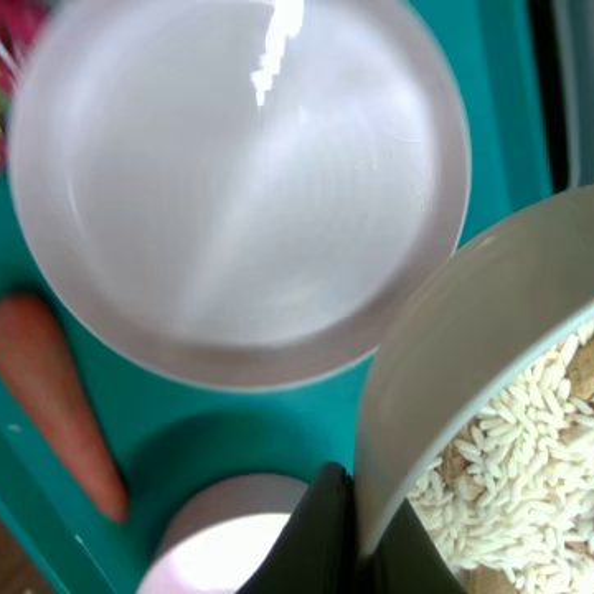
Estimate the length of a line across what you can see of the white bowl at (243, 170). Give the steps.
Actual size ≈ 18.9 cm
Opposite edges: (14, 195), (467, 195)
Size in the image = 467 - 14 = 453 px
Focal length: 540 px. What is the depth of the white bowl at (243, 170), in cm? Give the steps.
Depth = focal length · actual size / size in the image = 540 · 18.9 / 453 = 22.5 cm
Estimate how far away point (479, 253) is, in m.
0.100
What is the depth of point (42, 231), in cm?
21.4
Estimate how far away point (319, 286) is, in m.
0.264
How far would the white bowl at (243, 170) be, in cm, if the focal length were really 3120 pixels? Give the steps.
Depth = focal length · actual size / size in the image = 3120 · 18.9 / 453 = 130.2 cm
